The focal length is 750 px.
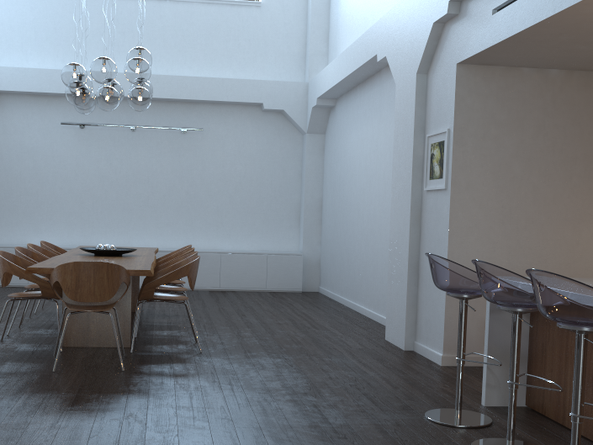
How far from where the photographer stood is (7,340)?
6.62 meters

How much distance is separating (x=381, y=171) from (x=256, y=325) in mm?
2388

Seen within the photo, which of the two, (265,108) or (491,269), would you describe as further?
(265,108)

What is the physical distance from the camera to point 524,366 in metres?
5.00

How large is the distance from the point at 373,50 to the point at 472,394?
4421 mm

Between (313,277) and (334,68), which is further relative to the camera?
(313,277)

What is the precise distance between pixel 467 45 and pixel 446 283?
7.98 feet

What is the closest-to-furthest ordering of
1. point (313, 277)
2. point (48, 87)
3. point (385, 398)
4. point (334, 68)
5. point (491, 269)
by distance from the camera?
point (491, 269) < point (385, 398) < point (334, 68) < point (48, 87) < point (313, 277)

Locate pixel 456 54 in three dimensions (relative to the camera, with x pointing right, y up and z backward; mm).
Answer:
(1303, 1374, -6291)

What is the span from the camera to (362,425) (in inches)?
172

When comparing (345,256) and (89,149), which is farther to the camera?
(89,149)

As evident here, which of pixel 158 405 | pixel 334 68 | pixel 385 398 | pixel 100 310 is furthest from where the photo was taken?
pixel 334 68

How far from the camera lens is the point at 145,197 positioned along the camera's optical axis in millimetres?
11913

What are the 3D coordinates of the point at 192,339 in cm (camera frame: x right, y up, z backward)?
(-100, -112, -708)

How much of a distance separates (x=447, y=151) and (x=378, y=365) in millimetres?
1873

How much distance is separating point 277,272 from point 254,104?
9.00ft

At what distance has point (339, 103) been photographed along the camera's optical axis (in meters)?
11.2

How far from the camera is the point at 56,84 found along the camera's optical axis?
37.3ft

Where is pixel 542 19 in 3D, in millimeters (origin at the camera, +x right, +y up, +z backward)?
(1553, 1278, -4905)

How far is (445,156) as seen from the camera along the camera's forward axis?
6.38 meters

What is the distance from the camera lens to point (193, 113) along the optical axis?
12.0 meters

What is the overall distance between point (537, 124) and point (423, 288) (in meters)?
1.70

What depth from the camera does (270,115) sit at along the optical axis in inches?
482
